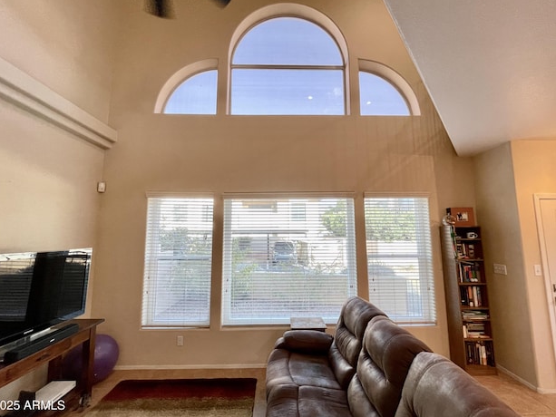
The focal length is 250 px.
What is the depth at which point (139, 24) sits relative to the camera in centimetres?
379

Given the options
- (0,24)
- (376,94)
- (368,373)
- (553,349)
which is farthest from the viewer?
(376,94)

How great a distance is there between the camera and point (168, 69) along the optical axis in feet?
12.2

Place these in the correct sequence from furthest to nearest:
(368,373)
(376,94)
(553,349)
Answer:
(376,94), (553,349), (368,373)

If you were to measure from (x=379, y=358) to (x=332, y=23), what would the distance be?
14.3ft

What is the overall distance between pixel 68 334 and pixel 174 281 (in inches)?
47.0

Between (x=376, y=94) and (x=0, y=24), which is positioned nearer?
(x=0, y=24)

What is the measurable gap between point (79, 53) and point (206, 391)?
4197mm

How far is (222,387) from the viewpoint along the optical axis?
2768 millimetres

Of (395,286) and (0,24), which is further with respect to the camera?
(395,286)

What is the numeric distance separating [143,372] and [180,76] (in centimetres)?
402

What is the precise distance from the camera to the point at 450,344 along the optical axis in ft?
10.7

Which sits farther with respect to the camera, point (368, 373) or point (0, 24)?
point (0, 24)

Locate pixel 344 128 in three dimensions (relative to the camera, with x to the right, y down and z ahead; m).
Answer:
(0.94, -1.14, 3.59)

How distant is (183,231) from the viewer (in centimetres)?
342

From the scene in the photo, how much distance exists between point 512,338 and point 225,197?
12.7 ft

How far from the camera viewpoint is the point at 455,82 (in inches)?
90.2

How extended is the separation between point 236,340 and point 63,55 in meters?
3.91

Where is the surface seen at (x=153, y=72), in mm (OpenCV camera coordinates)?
(-1794, -1963, 3703)

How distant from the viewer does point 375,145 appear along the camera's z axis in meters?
3.56

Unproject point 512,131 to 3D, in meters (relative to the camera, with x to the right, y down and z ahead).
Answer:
(2.61, -0.85, 2.79)

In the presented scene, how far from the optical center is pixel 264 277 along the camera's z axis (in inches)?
133

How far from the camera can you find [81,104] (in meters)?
3.13
